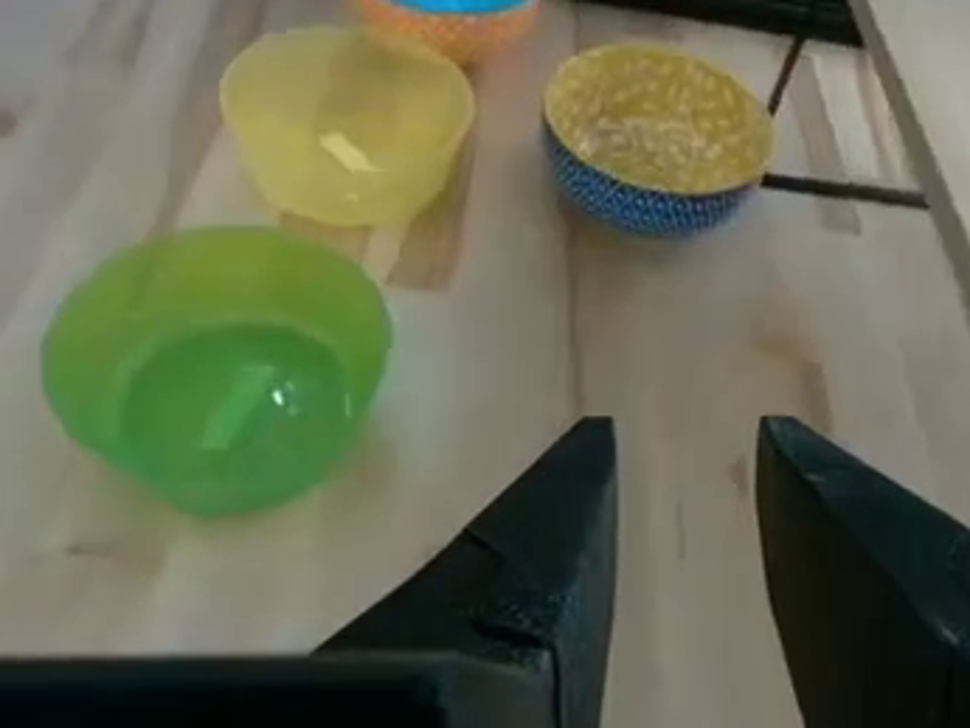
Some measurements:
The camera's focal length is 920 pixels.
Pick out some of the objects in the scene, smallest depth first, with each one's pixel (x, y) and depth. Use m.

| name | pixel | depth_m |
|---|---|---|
| green plastic bowl | [226, 372] | 0.370 |
| yellow plastic bowl | [344, 127] | 0.467 |
| blue and orange bowl | [642, 139] | 0.512 |

